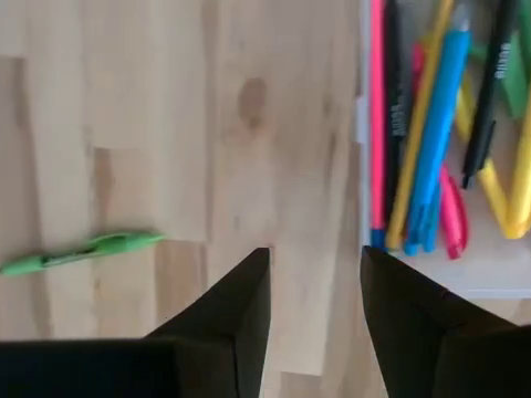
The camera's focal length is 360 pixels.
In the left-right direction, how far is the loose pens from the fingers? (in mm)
left: 160 millimetres
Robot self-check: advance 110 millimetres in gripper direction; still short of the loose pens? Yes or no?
yes
